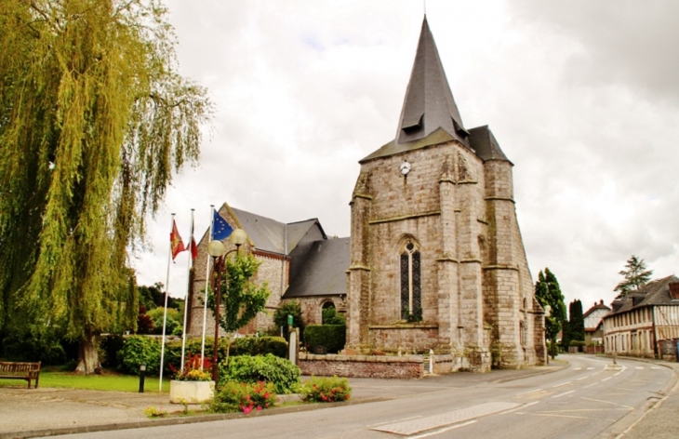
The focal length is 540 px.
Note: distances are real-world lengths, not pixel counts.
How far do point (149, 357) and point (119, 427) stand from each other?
12.5 metres

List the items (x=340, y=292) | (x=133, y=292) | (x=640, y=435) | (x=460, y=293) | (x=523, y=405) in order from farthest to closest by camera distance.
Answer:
(x=340, y=292) > (x=460, y=293) > (x=133, y=292) > (x=523, y=405) > (x=640, y=435)

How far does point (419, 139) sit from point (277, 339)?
13.0 m

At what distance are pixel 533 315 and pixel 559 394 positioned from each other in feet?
57.1

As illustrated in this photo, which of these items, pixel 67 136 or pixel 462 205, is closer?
pixel 67 136

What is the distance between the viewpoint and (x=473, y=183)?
2661cm

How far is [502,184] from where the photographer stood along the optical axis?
2953 centimetres

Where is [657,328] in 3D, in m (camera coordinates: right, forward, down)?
(27.39, 46.28, 9.42)

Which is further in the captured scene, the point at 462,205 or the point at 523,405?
the point at 462,205

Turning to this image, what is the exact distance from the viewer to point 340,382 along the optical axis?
12.7 m

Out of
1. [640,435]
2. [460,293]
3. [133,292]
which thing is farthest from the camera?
[460,293]

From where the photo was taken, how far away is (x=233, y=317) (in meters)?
27.0

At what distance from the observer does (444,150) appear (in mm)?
27453

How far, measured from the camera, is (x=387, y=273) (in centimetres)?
2830

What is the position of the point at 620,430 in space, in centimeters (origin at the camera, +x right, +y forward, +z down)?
(453, 863, 339)

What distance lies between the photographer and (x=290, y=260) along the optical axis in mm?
44969

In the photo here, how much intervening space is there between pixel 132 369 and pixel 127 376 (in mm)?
648

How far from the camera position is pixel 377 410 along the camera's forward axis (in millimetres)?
11422

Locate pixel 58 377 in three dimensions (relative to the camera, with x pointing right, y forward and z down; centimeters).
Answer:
(-967, 1844, 542)

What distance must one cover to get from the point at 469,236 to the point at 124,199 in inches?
629

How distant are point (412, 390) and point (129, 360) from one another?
1117 cm

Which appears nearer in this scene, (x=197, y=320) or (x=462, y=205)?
(x=462, y=205)

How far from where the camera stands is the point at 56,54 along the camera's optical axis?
13.0m
